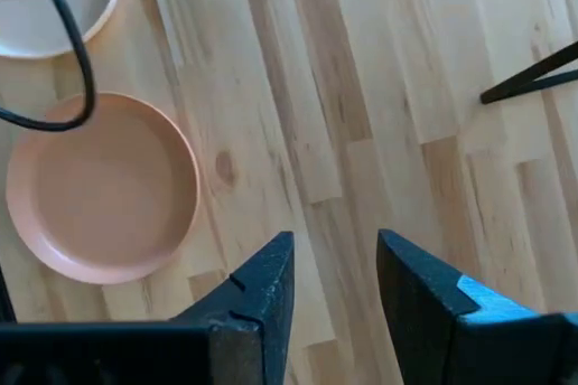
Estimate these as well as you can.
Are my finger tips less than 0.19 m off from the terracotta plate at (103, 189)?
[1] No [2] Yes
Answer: 1
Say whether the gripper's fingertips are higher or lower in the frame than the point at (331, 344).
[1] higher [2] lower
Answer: 1
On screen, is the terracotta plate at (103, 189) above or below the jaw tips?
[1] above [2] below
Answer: 1
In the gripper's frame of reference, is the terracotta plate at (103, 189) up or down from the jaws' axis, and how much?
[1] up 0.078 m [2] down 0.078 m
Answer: 2
